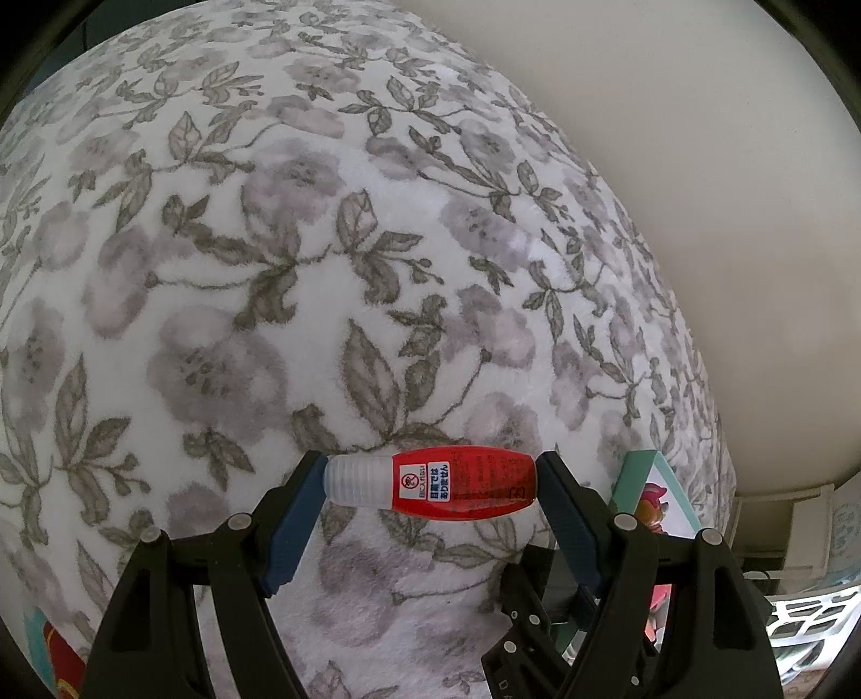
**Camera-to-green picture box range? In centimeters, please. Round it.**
21

